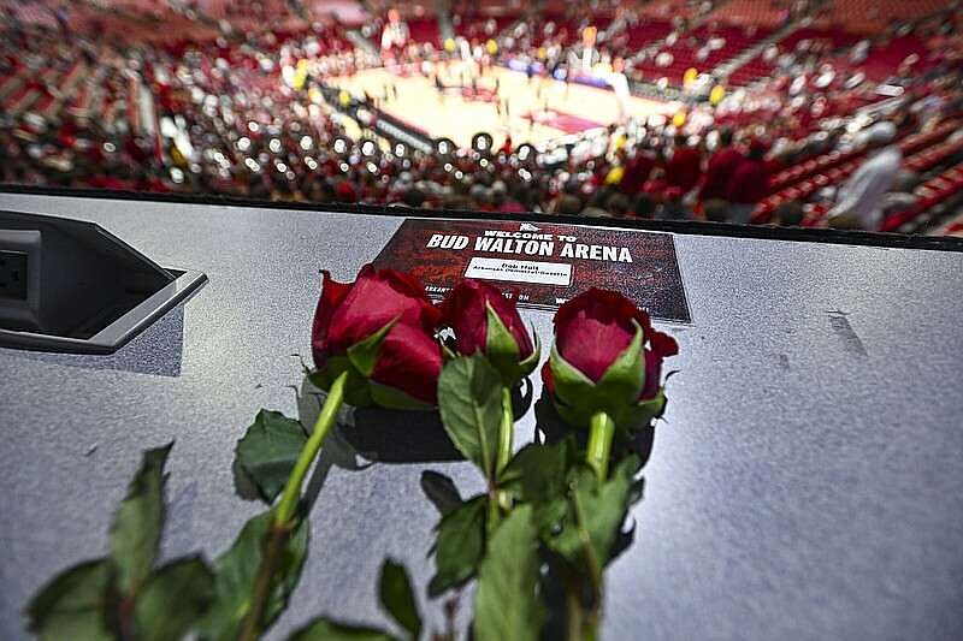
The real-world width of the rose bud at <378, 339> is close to 6 centimeters.
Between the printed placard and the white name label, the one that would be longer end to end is the printed placard.
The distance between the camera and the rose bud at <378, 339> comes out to 28 centimeters.
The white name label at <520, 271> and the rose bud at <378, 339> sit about 22 centimeters from each other.
